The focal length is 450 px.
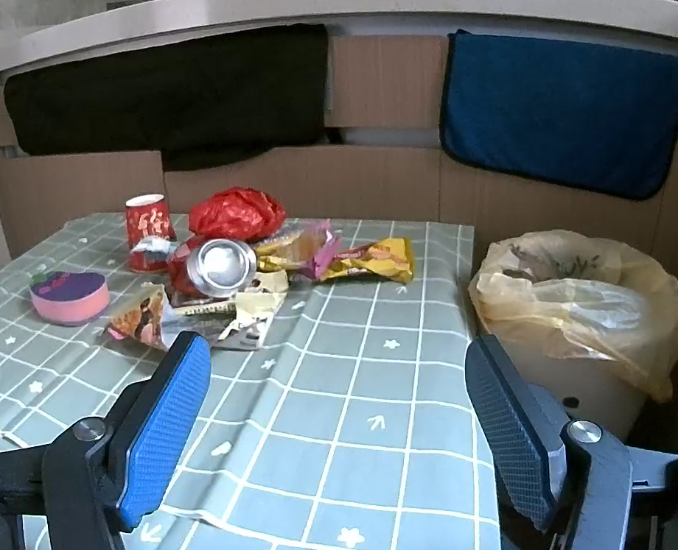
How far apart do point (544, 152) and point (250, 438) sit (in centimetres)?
51.2

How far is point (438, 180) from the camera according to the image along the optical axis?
611mm

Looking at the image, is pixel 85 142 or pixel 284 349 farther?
pixel 85 142

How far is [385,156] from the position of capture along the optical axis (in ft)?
2.00

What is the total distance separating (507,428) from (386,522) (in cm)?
18.4

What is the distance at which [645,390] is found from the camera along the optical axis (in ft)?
1.16

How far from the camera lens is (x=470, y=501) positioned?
245 mm

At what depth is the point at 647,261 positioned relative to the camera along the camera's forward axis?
0.43 m

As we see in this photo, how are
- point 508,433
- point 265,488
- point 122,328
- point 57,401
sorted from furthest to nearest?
point 122,328 → point 57,401 → point 265,488 → point 508,433

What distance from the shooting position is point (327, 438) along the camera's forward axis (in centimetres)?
29.6

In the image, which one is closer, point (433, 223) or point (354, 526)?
point (354, 526)

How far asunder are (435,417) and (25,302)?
1.491ft

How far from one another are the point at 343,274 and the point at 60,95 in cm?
59.4

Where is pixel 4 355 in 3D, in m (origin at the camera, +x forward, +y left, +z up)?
(0.350, 0.323, -0.091)

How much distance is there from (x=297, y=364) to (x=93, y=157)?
1.902ft

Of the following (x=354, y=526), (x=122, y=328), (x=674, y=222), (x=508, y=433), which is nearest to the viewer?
(x=508, y=433)

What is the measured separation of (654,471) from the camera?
0.07 m

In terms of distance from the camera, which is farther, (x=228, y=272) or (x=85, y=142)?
(x=85, y=142)

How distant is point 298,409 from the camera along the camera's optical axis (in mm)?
322

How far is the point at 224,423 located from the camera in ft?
1.00

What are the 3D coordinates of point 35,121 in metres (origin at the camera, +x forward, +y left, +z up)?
(0.666, 0.566, 0.266)

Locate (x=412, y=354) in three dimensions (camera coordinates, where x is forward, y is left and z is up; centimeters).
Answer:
(37.8, -6.2, -6.8)

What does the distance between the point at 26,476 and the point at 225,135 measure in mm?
612
